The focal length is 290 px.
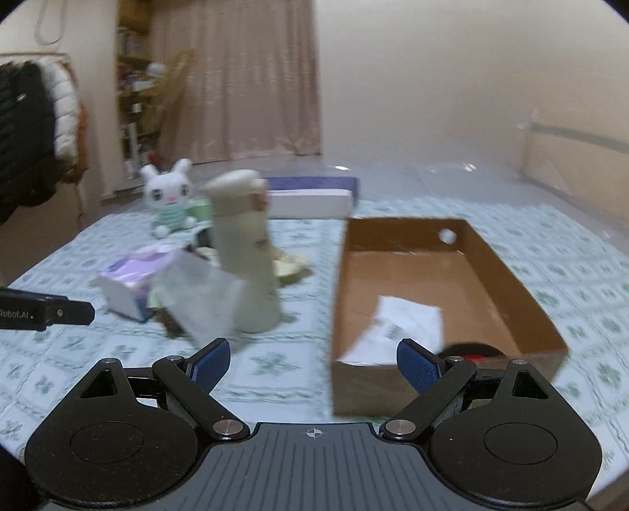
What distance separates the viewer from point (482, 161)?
54.66 inches

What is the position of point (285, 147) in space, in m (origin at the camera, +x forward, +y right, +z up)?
(2.145, -0.222, 0.961)

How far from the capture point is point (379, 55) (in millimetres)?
1176

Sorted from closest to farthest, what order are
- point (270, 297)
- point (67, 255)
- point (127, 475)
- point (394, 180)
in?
point (127, 475)
point (270, 297)
point (67, 255)
point (394, 180)

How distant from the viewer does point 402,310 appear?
337 millimetres

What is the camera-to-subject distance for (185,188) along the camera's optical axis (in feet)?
2.182

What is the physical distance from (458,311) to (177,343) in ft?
1.167

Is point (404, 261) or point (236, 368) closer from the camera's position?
point (236, 368)

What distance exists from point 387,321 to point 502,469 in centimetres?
25.0

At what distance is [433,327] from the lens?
31.4 centimetres

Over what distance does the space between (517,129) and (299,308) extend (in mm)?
1740

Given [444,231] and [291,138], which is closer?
[444,231]

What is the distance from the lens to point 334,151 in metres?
1.441

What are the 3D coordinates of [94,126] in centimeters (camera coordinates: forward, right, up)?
(132.7, -142.4, 93.9)

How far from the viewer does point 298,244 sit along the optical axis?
22.35 inches

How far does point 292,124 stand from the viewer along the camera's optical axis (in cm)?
202.2

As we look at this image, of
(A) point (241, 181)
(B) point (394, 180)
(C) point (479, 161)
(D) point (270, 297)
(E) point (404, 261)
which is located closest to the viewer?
(A) point (241, 181)

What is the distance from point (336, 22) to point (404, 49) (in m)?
0.375

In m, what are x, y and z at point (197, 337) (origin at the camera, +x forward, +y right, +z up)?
(0.312, -0.133, -0.075)

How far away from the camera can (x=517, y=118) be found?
1.236 metres

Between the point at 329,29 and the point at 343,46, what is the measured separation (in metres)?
0.129

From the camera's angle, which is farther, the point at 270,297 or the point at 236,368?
the point at 270,297

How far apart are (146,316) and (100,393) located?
342 millimetres
